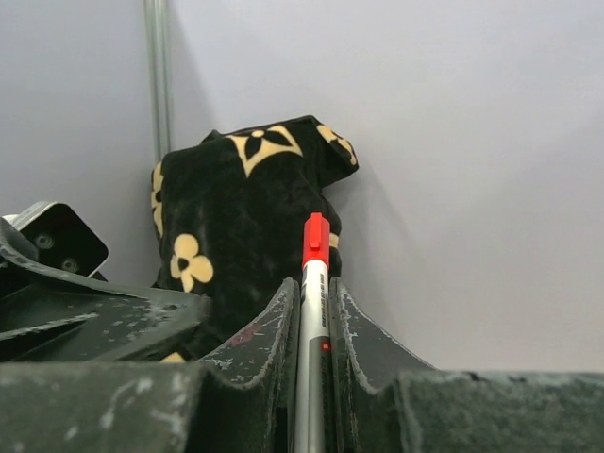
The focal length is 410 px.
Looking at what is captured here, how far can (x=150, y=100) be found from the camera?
0.889 m

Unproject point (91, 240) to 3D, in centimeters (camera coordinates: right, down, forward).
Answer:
(-12.0, 0.8, 23.9)

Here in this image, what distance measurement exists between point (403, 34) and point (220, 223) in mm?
447

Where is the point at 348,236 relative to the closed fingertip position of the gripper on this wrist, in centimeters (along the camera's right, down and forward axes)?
(8.7, -0.2, 64.8)

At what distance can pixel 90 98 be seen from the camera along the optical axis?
0.763 meters

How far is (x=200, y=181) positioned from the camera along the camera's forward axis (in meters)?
0.691

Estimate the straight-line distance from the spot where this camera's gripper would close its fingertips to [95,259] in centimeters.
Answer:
15.4

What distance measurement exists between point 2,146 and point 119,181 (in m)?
0.213

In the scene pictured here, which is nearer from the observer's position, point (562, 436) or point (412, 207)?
point (562, 436)

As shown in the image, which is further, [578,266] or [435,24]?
[435,24]

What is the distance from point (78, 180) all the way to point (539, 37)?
805 mm

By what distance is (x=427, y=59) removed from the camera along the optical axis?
2.237 feet

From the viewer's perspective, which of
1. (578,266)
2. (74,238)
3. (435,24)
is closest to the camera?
(74,238)

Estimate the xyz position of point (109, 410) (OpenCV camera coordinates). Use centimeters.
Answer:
(-1.5, 1.4, 3.2)

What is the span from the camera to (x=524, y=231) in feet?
2.147

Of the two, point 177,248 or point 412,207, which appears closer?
point 177,248

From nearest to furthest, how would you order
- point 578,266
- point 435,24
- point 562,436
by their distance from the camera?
point 562,436 < point 578,266 < point 435,24

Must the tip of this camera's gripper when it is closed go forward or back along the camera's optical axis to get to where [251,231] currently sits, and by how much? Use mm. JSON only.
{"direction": "forward", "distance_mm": 505}

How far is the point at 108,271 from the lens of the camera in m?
0.818

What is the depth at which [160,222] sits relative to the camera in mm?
797

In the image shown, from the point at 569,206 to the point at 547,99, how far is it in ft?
0.563

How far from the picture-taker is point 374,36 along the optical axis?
0.716 m

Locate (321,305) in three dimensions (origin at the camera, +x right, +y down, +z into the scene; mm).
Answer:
(6, 22, 114)

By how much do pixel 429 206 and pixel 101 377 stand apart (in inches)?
28.70

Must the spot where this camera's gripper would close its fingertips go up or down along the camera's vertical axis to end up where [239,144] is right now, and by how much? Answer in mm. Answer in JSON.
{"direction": "up", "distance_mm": 158}

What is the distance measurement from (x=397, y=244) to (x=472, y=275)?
142 millimetres

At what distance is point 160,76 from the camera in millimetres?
893
